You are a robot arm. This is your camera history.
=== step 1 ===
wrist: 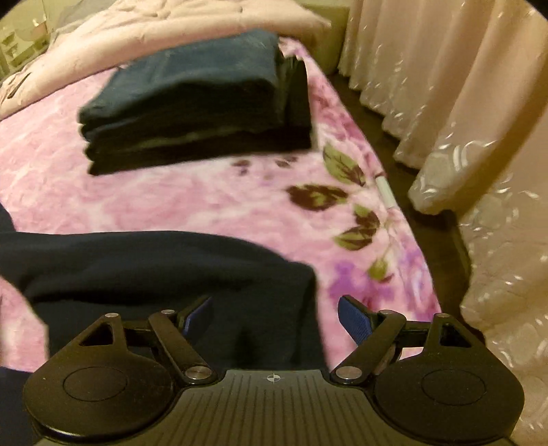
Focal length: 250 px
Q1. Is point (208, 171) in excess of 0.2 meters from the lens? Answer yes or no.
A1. Yes.

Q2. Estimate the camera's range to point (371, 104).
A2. About 1.191 meters.

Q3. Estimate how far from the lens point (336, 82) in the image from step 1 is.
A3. About 1.303 meters.

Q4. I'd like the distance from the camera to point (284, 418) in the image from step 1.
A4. About 0.044 meters.

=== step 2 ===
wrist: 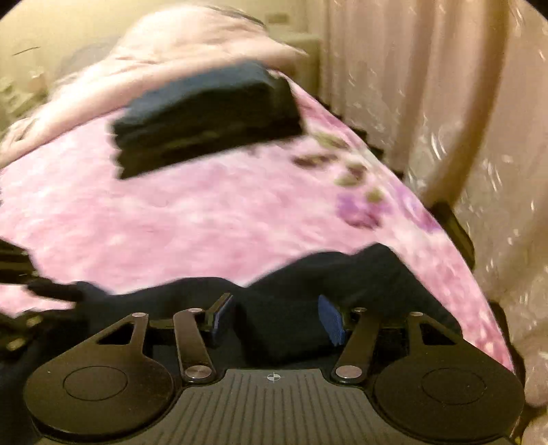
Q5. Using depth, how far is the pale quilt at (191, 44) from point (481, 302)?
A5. About 1.247 meters.

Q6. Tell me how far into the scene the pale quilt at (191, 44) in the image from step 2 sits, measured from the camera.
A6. About 0.840 meters.

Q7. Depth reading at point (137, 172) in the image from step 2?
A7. About 0.409 meters.

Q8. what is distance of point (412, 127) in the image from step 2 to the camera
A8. About 0.878 meters.

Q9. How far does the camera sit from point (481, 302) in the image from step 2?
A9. About 0.182 meters.

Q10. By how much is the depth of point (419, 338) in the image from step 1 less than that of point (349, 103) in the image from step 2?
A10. 1.207 meters.

